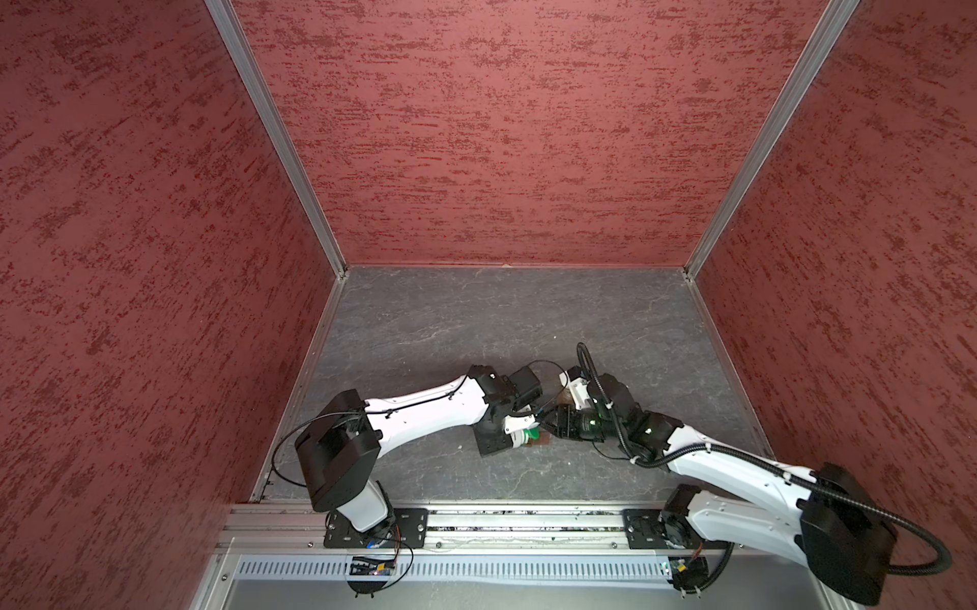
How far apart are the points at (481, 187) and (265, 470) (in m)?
0.900
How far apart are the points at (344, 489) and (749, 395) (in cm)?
102.9
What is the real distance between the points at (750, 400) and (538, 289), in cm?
66.0
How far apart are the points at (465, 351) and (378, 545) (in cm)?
48.5
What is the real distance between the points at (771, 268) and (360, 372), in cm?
109.2
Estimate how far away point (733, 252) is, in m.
1.065
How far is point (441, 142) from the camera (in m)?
0.929
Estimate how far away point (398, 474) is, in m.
0.834
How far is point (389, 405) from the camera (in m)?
0.483
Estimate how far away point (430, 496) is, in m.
0.801
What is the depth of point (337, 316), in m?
1.124
